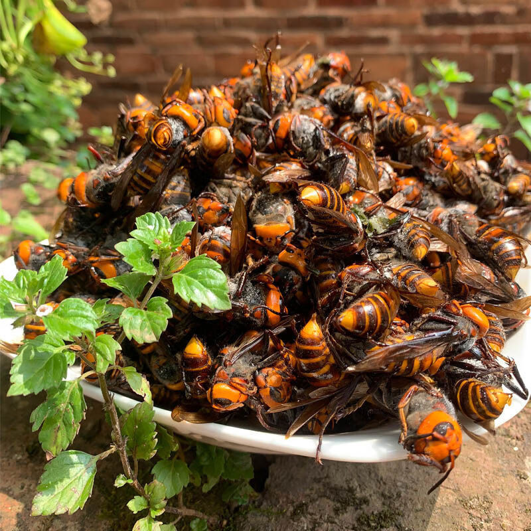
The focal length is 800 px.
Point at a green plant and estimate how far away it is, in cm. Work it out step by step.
Position in the image: (441, 84)
Edge pixels: (433, 115), (448, 61)
Size in pixels = sqrt((448 - 433)**2 + (115 - 61)**2) = 56 px
True size ~ 3.5 cm
Distance from the camera = focal length * true size / size in pixels = 800 * 3.5 / 56 = 50.0 cm
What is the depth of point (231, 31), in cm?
71.5
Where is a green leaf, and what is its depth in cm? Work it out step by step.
Position in the image: (60, 416)
Edge pixels: (46, 451), (74, 379)
Size in pixels = sqrt((74 - 46)**2 + (451 - 379)**2) = 77 px
True size ~ 2.7 cm
Distance from the camera = focal length * true size / size in pixels = 800 * 2.7 / 77 = 28.1 cm
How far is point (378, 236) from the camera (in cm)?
31.3
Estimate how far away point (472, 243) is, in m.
0.33
